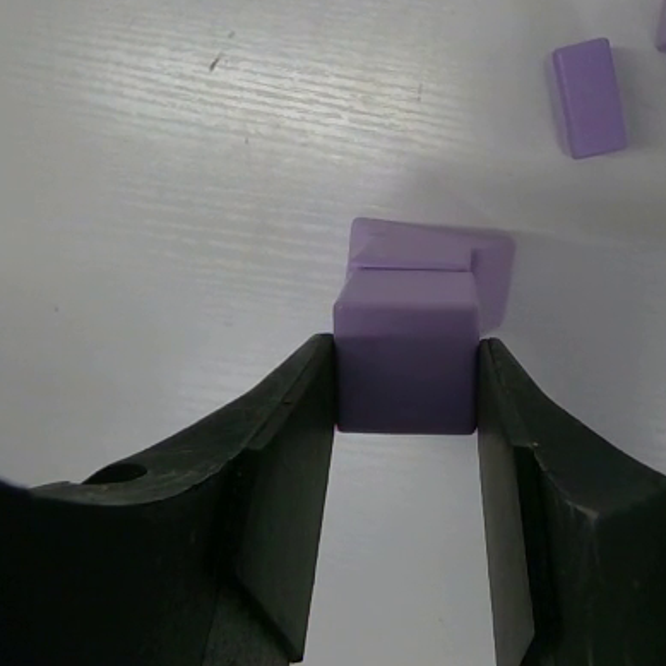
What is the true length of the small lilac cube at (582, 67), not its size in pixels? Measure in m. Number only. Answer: 0.029
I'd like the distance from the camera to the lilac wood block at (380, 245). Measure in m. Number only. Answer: 0.205
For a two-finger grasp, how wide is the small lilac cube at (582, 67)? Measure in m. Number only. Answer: 0.016
